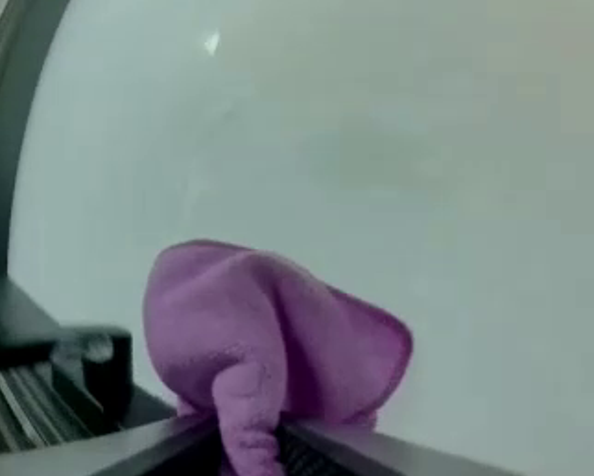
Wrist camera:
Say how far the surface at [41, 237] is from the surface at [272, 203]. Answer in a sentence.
I get 31.2 cm.
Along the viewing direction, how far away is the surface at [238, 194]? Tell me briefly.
Roughly 16.7 cm from the viewpoint.
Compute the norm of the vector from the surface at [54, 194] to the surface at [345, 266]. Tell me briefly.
Looks like 33.1 cm.
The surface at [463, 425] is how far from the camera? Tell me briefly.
Close to 11.1 cm.
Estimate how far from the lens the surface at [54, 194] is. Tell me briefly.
Depth: 25.2 cm.
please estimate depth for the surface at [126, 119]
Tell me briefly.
21.5 cm or so.
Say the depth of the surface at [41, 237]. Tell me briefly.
25.8 cm, roughly.
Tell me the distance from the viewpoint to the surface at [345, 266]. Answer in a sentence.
I'd say 14.1 cm.
